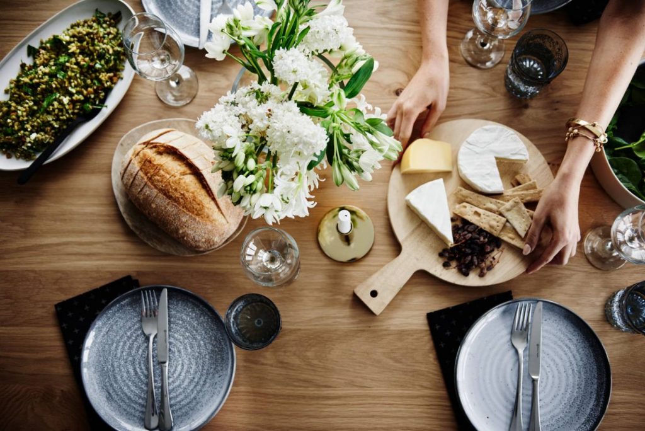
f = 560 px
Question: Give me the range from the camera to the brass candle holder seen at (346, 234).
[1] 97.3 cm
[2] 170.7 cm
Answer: [1]

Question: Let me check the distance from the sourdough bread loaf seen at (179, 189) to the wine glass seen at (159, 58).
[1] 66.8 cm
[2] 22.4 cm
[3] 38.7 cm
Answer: [2]

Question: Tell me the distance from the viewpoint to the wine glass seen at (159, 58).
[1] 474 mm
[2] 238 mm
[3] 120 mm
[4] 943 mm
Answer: [4]

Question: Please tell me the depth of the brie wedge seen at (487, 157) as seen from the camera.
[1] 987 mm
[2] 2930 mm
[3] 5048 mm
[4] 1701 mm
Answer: [1]

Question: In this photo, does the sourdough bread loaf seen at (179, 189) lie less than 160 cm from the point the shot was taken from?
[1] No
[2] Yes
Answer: [2]

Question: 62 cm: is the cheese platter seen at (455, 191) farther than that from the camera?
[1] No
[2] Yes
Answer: [2]

